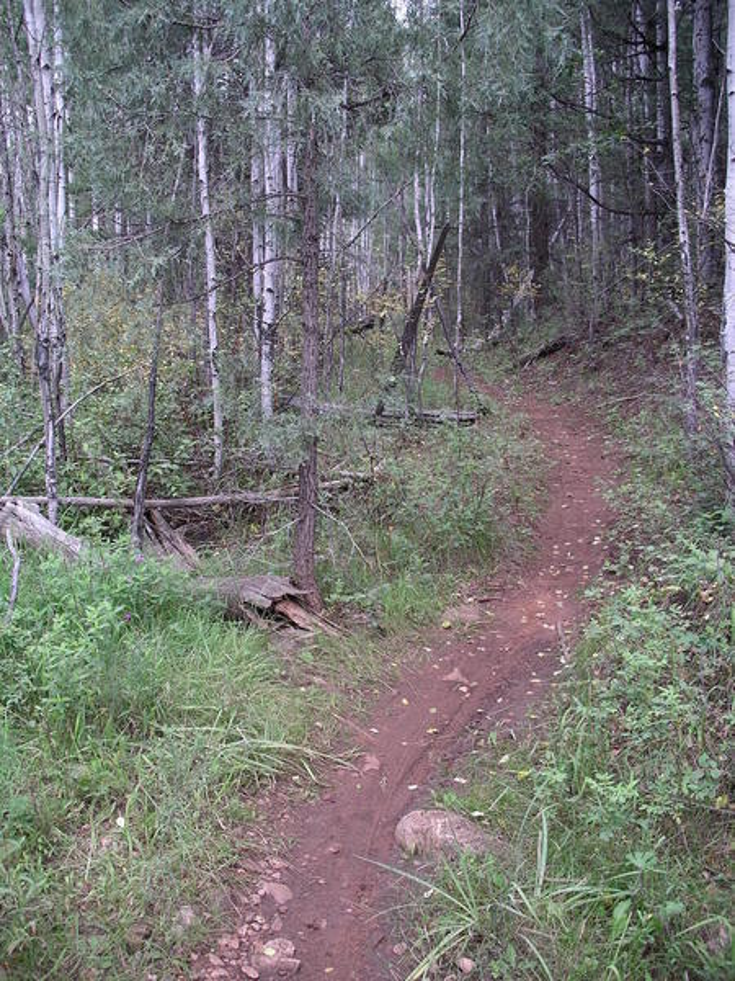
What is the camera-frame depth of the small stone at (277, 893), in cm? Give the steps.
Edge pixels: (263, 883), (290, 900)
Real span across the view ≈ 15.8 cm
Span in the image = √((290 - 263)² + (900 - 883)²) = 32 px
Focal length ≈ 700 px
Depth = focal length · real span / span in the image = 700 · 15.8 / 32 = 345.6 cm
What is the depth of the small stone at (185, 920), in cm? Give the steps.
Edge pixels: (185, 905), (185, 933)
Real span across the view ≈ 12.8 cm
Span in the image = 933 - 905 = 28 px
Depth = focal length · real span / span in the image = 700 · 12.8 / 28 = 320.0 cm
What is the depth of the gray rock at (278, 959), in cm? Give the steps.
Edge pixels: (250, 959), (300, 959)
Real span across the view ≈ 21.7 cm
Span in the image = 300 - 250 = 50 px
Depth = focal length · real span / span in the image = 700 · 21.7 / 50 = 303.8 cm
